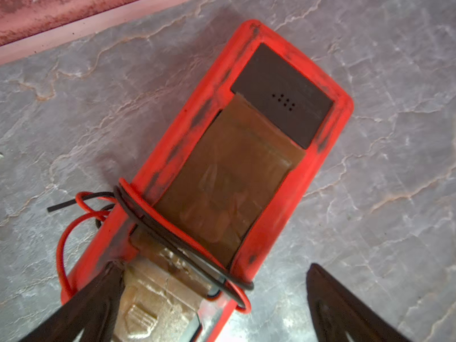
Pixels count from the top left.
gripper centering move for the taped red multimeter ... right by 2.6 centimeters and up by 8.6 centimeters
